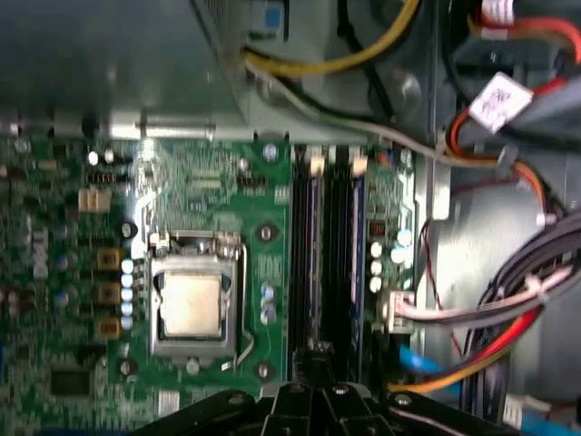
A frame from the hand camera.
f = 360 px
farther from lens, the surface at (434, 192) or the surface at (562, 34): surface at (434, 192)
camera range to the surface at (295, 318) (millimeters): 195
line length the surface at (78, 219) to the surface at (132, 211) (millimeters): 30
depth of the surface at (132, 211) (millimeters): 194
distance camera to the surface at (78, 219) (millimeters): 193
the surface at (418, 339) camera range (millimeters): 206
the surface at (161, 128) camera range (millimeters): 197
